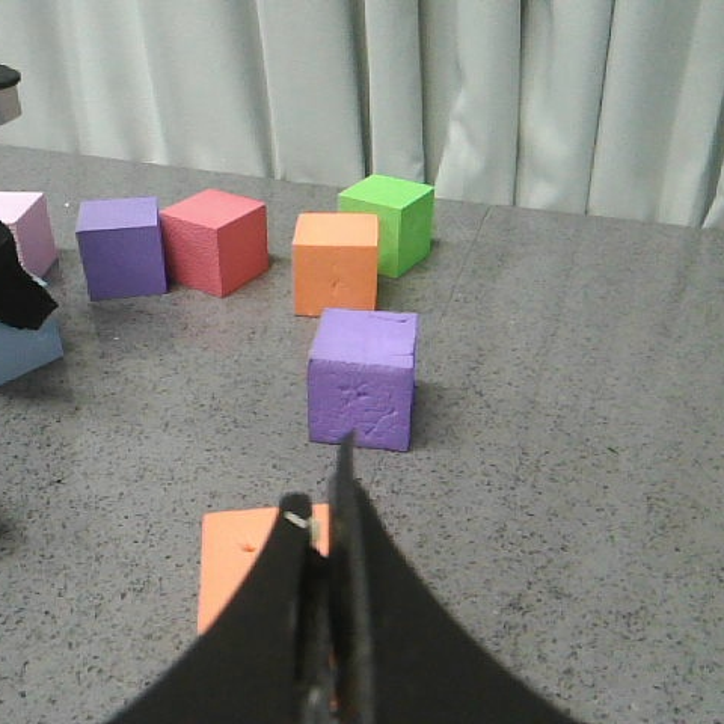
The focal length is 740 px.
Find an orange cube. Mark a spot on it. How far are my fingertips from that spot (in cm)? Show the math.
Where the fingertips would meet: at (331, 548), depth ≈ 11.7 cm
Orange cube: at (335, 245), depth ≈ 53.0 cm
Forward = object depth - fingertip depth = 53.0 - 11.7 = 41.3 cm
Right of the fingertips ≈ 1.4 cm
Down from the fingertips ≈ -10.3 cm
Straight-line distance = √(forward² + right² + down²) = √(41.3² + 1.4² + (-10.3)²) = 42.6 cm
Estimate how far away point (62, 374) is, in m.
0.503
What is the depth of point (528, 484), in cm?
40.8
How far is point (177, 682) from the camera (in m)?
0.068
